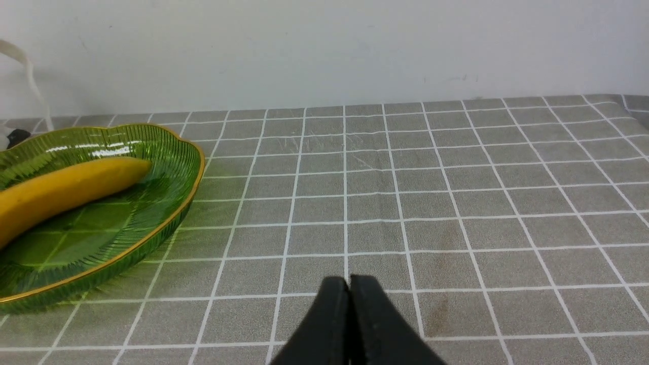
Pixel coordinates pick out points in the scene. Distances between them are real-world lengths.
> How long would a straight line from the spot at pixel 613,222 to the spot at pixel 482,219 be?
10.4 cm.
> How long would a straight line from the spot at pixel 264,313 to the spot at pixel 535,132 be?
36.0 cm.
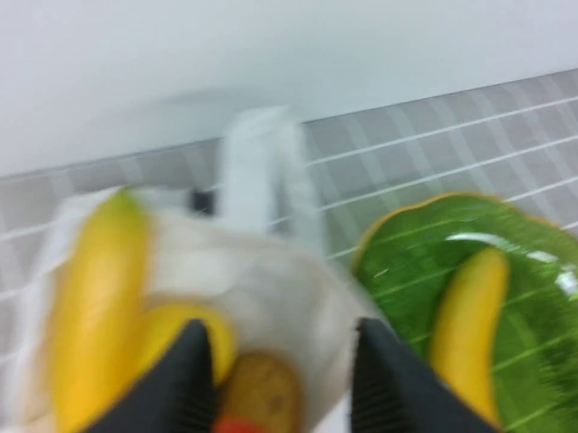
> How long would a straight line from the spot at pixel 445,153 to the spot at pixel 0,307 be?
38.6 cm.
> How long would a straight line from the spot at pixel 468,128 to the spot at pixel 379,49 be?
17.4 cm.
